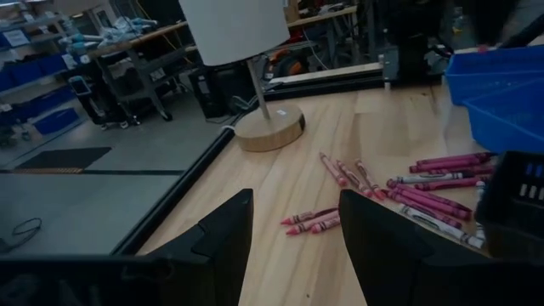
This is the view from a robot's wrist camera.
**Does a rightward nudge carry the black basket at (511, 206) away from the centre or toward the centre of the image?**
Away from the centre.

**Suppose two copies of the black basket at (511, 206) slid sideways at the same speed in opposite directions. Which way, right or left, is the one that exits the photo first going?**
Right.

